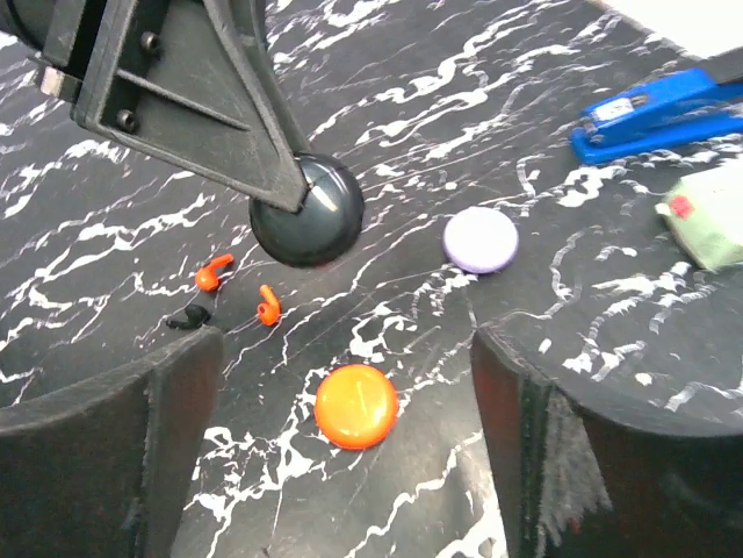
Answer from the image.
The lilac puck located at (482, 241) has a width of 5.1 centimeters.
Of the round red puck located at (356, 405) and the lilac puck located at (482, 241), the one with the larger depth is the lilac puck.
The camera is separated from the blue stapler by 32.7 centimeters.
The span of the round red puck located at (356, 405) from edge to edge is 5.0 centimeters.
The distance of the lilac puck located at (482, 241) from the blue stapler located at (650, 114) is about 15.9 centimeters.
The distance from the round red puck located at (356, 405) to the white box located at (708, 214) is 24.8 centimeters.
